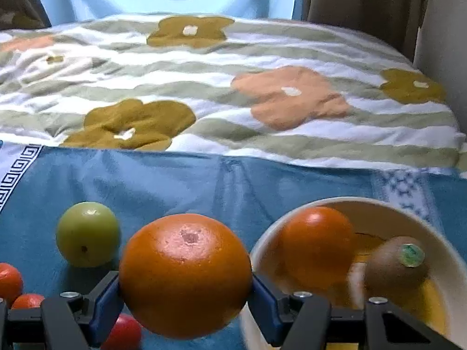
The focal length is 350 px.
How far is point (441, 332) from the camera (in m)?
0.206
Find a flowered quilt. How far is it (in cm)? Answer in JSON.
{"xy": [178, 95], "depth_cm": 79.3}
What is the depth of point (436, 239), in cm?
24.1
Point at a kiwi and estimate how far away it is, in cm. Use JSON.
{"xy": [395, 266], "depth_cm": 22.1}
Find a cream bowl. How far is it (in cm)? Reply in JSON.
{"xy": [463, 298], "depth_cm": 20.6}
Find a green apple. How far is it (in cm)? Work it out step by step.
Location: (86, 233)
Edges: (87, 268), (88, 202)
Span in the image = sqrt((88 - 87)^2 + (268 - 202)^2) = 66 px
Actual span ≈ 5.3 cm
Depth = focal length * actual span / span in the image = 350 * 5.3 / 66 = 28.1 cm
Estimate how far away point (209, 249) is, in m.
0.123
